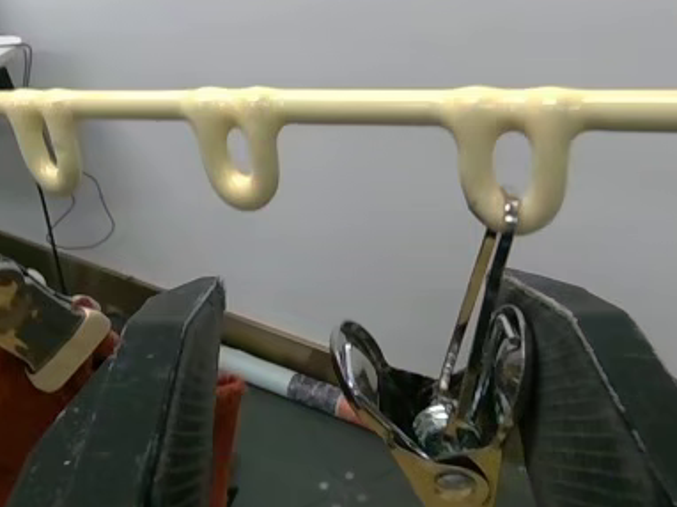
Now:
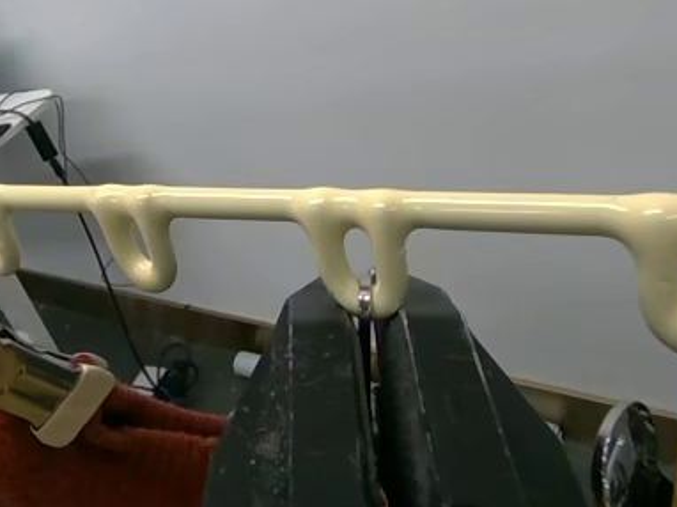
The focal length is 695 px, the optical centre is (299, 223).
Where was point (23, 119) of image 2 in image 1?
out of view
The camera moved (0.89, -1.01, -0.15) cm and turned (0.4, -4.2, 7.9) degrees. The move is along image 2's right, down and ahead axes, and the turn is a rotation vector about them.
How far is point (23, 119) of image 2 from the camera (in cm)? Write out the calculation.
Match in image 1: out of view, so can't triangulate
Depth by eye: about 99.7 cm
